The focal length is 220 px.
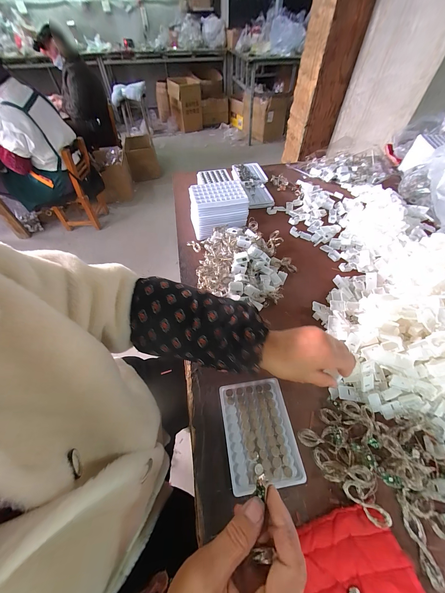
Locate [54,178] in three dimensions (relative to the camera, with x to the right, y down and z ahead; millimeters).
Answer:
(-1075, -756, 1392)

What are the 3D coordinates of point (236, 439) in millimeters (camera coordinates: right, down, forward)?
(20, 200, 305)

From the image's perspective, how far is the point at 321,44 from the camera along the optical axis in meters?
0.955

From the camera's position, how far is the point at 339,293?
43.1 cm

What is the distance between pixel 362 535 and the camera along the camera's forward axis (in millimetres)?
246

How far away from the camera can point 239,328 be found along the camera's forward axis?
25.8 centimetres

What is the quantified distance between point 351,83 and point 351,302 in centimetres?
123.1

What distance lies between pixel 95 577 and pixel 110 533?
26mm

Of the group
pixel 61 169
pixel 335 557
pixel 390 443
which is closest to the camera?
pixel 335 557

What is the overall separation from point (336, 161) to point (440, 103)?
48.1 centimetres

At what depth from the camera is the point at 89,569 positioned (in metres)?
0.177

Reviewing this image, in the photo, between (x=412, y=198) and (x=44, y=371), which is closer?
(x=44, y=371)

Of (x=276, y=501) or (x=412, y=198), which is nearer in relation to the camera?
(x=276, y=501)

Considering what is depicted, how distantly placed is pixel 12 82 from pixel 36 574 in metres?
1.897

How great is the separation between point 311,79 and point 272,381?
1.496 meters

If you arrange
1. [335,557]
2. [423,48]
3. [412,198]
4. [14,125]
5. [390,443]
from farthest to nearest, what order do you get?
[14,125]
[423,48]
[412,198]
[390,443]
[335,557]

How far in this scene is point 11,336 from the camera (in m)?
0.160

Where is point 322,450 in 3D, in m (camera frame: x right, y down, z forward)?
(0.137, 0.210, 0.298)

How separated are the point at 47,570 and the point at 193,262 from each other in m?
0.455

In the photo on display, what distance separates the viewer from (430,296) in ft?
1.163

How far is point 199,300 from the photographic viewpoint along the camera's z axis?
28.4 centimetres

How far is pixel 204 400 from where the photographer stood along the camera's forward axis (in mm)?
337

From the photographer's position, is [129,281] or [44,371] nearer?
[44,371]
